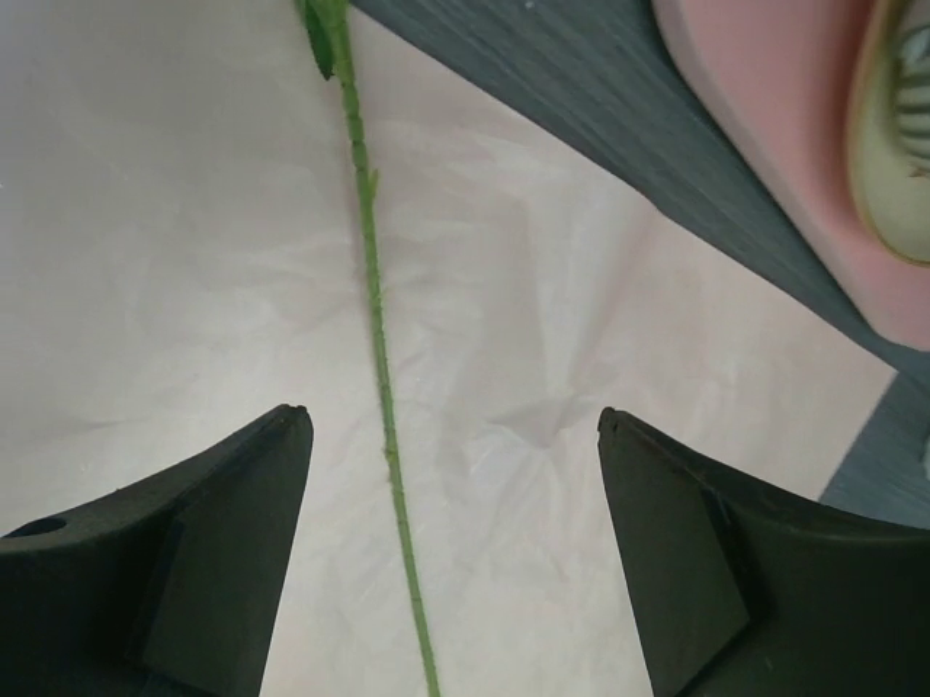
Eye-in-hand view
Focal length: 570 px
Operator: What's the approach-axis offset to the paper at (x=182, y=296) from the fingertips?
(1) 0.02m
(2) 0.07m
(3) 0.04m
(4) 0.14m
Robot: 2
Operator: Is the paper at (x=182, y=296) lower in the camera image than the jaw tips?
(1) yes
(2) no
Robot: 2
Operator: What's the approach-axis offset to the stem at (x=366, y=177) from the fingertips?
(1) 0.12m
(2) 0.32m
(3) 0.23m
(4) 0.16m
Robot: 1
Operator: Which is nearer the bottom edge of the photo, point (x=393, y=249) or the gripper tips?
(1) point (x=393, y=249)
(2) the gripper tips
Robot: 2
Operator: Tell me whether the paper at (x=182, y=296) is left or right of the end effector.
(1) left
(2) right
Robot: 1
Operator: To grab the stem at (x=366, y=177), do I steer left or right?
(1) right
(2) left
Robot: 2
